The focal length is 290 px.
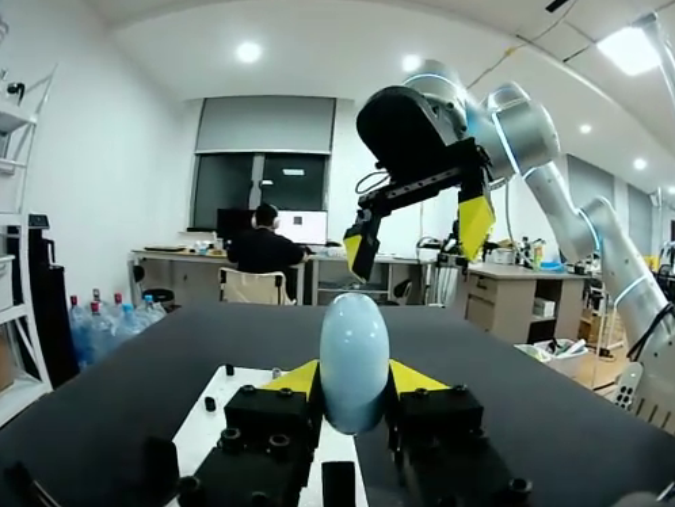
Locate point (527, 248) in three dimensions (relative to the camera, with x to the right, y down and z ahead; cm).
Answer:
(177.2, -4.7, 224.0)

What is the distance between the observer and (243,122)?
9.221 ft

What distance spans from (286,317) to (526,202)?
334.2 centimetres

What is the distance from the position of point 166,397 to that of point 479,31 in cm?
235.6

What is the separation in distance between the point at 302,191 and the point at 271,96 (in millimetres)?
1184

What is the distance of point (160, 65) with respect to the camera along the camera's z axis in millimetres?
1852

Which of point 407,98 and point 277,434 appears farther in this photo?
point 407,98

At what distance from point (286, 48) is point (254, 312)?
222.9 cm

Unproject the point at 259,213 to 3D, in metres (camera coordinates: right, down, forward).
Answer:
(-0.587, -0.300, 2.082)

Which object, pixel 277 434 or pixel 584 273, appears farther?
pixel 584 273

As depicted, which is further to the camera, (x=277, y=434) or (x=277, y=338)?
(x=277, y=338)

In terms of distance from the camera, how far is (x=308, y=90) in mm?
2629

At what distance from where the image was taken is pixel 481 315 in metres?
1.763

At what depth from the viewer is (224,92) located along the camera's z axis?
2.611 metres

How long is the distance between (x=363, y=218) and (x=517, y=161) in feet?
0.817

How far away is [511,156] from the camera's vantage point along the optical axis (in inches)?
12.58

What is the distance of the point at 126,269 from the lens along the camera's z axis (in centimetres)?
205.9

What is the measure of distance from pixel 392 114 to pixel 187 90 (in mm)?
3226

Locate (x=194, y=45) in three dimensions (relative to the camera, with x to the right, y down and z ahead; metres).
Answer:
(-1.217, -1.722, 1.681)

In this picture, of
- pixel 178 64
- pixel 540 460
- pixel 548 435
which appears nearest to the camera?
pixel 540 460

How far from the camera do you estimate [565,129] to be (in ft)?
7.468

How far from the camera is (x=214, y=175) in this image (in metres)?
2.891

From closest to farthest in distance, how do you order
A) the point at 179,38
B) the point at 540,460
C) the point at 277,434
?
1. the point at 277,434
2. the point at 540,460
3. the point at 179,38
